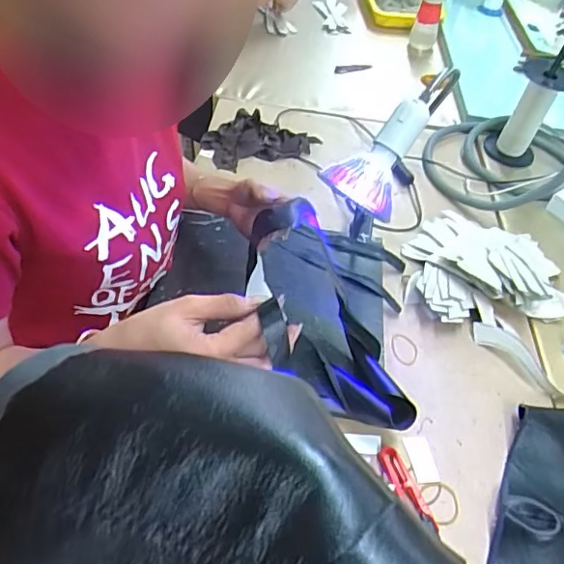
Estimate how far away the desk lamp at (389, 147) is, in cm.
57.9
